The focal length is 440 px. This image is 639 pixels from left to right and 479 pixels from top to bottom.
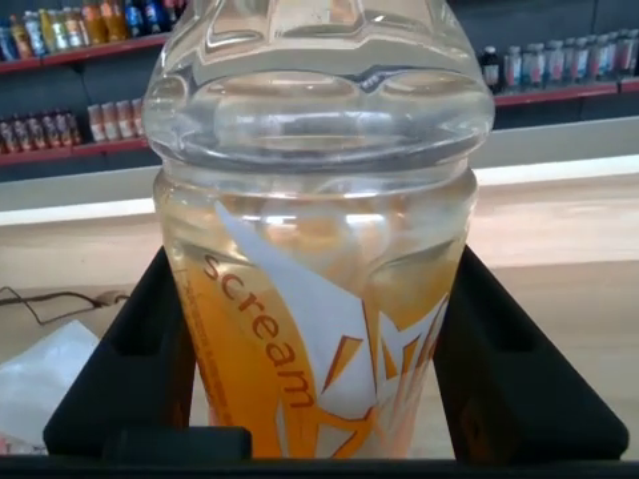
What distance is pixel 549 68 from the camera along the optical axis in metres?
1.661

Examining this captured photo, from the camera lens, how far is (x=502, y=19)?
5.742 feet

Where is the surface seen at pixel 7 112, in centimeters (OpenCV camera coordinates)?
(-149.9, -61.3, 193.8)

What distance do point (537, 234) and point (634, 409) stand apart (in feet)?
0.717

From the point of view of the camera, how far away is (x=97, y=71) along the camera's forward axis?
6.048ft

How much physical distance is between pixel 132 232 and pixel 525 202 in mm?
488

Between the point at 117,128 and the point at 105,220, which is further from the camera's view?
the point at 117,128

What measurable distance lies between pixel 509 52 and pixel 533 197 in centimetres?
140.0

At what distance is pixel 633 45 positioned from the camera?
5.324ft

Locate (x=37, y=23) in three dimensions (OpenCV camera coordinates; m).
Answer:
(-1.115, -0.861, 1.609)

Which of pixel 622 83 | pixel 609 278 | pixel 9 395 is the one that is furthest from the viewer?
pixel 622 83

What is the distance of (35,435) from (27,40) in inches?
73.13

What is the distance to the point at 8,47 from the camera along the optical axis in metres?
1.612

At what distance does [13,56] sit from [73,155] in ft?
1.447

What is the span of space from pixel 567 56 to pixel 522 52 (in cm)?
15.1

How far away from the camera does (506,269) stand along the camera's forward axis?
1.783 feet

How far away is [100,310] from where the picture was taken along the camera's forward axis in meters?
0.538

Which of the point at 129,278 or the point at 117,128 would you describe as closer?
the point at 129,278

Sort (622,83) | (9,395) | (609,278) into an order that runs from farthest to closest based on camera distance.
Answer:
(622,83) → (609,278) → (9,395)

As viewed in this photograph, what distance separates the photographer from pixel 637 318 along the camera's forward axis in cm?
44.6

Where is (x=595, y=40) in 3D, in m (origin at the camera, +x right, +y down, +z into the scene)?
(0.976, -0.708, 1.627)

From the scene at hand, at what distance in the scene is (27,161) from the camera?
69.69 inches

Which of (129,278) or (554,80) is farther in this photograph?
(554,80)
